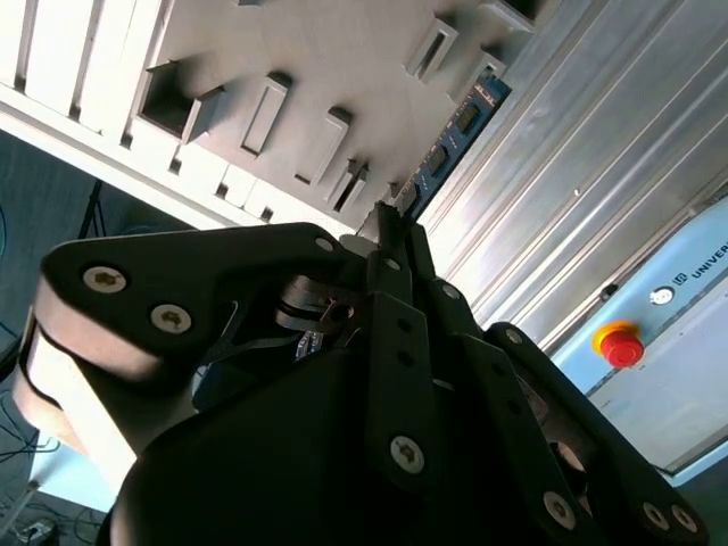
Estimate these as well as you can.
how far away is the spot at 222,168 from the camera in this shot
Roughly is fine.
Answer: Approx. 0.35 m.
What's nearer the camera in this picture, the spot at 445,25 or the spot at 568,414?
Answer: The spot at 568,414.
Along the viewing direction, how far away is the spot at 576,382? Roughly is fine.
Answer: Approx. 0.39 m.
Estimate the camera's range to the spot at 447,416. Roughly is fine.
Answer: Approx. 0.09 m.
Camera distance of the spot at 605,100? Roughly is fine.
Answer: Approx. 0.31 m.
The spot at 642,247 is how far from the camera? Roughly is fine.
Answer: Approx. 0.37 m.
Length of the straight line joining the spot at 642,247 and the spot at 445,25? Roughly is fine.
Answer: Approx. 0.24 m.
